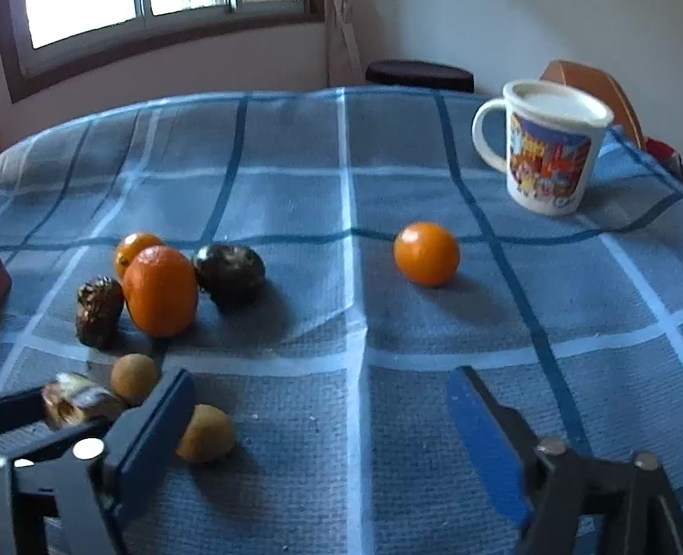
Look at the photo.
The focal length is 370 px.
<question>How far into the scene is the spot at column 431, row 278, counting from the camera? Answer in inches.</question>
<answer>The spot at column 431, row 278 sits about 8.1 inches away.</answer>
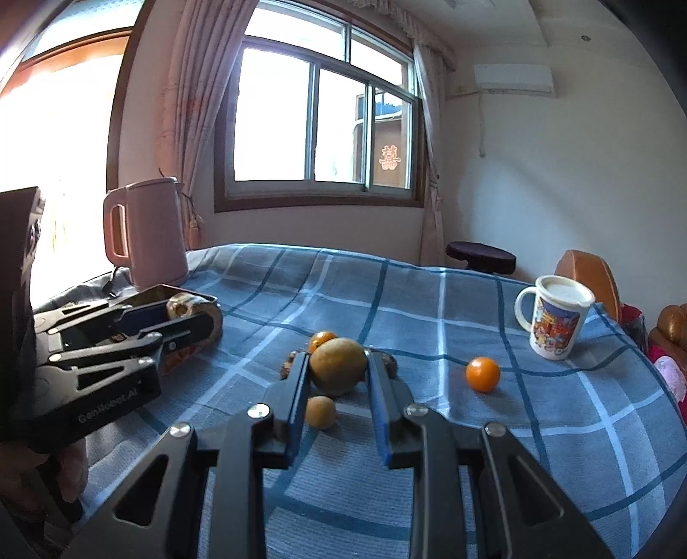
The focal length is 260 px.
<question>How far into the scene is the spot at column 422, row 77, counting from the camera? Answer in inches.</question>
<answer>The spot at column 422, row 77 sits about 64.5 inches away.</answer>
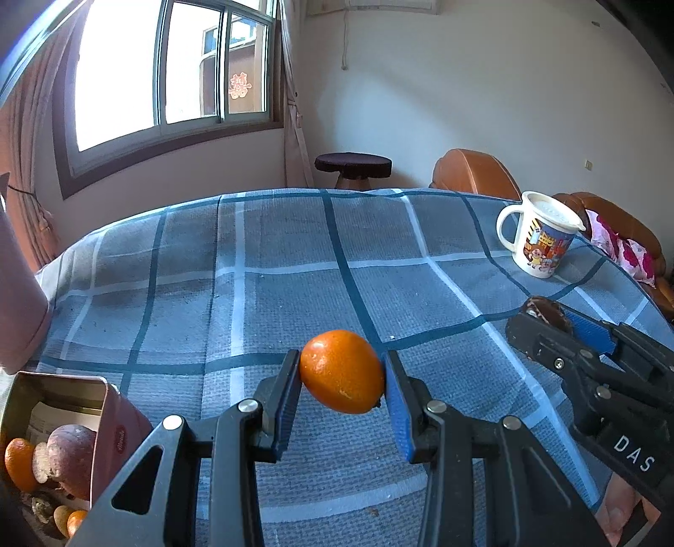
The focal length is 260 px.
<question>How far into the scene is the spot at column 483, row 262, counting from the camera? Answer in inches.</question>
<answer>The spot at column 483, row 262 sits about 11.9 inches away.</answer>
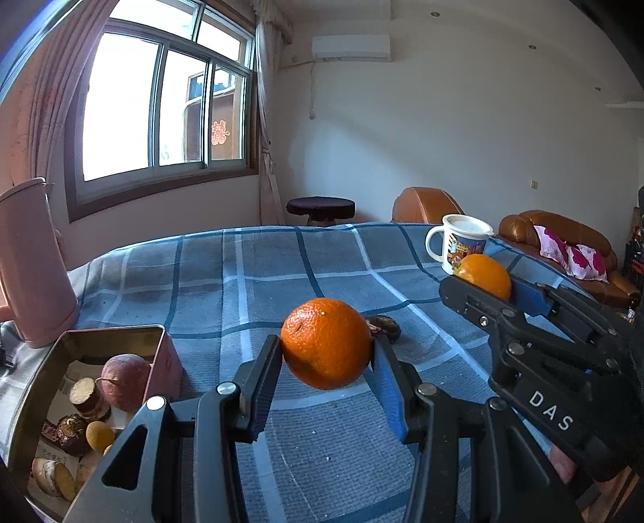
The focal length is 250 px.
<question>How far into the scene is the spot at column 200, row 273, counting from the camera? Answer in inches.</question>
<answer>The spot at column 200, row 273 sits about 13.5 inches away.</answer>
